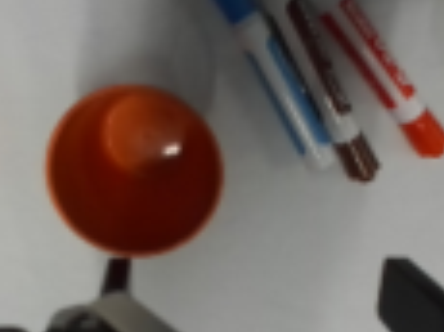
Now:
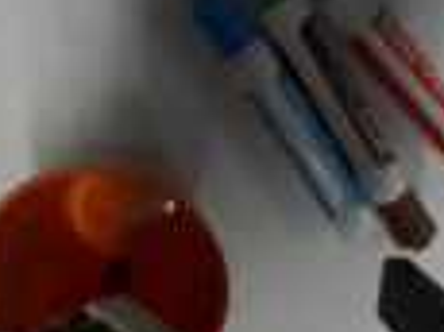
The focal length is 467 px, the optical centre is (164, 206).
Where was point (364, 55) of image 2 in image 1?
[333, 28]
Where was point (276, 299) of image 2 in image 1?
[255, 217]
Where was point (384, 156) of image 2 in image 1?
[343, 106]
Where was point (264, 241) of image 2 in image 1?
[250, 170]
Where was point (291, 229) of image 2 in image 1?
[271, 162]
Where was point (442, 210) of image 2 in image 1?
[384, 152]
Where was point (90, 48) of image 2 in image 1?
[129, 8]
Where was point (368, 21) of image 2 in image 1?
[337, 3]
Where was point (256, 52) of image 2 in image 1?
[254, 20]
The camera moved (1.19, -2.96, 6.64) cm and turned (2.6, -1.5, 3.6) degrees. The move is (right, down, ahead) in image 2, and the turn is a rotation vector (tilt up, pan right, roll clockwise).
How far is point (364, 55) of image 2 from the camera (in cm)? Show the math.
Same point in image 1: (333, 28)
Lens distortion: small
Without the rotation = (333, 28) rotated by (-2.6, 1.5, -3.6) degrees = (333, 40)
Parallax in x = 333 - 364 = -31 px
Pixels from centre = 333 - 164 = 169 px
Depth = (focal length * move right - pixels from centre * move ahead) / parallax = (467 * 1.19 - 169 * 6.64) / (-31) = (555.73 - 1122.16) / (-31) = -566.43 / (-31) = 18.3 cm
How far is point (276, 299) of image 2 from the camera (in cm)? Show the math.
Same point in image 1: (255, 217)
Lens distortion: small
Without the rotation = (255, 217) rotated by (-2.6, 1.5, -3.6) degrees = (269, 232)
Parallax in y = 232 - 299 = -67 px
Pixels from centre = 232 - 206 = 26 px
Depth = (focal length * move down - pixels from centre * move ahead) / parallax = (467 * (-2.96) - 26 * 6.64) / (-67) = (-1382.32 - 172.64) / (-67) = -1554.96 / (-67) = 23.2 cm
